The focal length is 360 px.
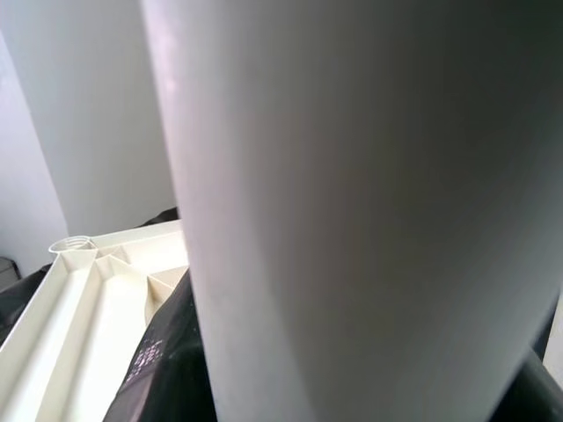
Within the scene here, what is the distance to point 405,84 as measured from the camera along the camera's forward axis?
0.224 ft

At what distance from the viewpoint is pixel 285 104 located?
0.07m

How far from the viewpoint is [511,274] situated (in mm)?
76

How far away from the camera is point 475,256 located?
0.200ft

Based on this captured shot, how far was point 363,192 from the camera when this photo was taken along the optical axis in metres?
0.07

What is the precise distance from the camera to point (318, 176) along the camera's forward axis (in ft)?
0.25

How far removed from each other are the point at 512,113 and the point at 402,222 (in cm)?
3.1

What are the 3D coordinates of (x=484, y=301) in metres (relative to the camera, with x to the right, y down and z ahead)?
(0.037, 0.017, 0.065)

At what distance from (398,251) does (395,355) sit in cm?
2.2

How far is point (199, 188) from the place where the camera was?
0.184ft

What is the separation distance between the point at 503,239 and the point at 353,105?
4.2 cm

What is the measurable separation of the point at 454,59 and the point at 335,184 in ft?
0.11

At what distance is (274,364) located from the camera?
3.31 inches

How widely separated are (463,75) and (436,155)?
16mm

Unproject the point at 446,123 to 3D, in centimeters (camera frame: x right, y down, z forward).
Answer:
(3.2, -1.6, 7.0)

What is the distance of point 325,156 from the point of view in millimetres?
74

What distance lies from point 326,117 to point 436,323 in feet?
0.14

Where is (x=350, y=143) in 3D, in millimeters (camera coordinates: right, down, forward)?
(14, -13, 72)
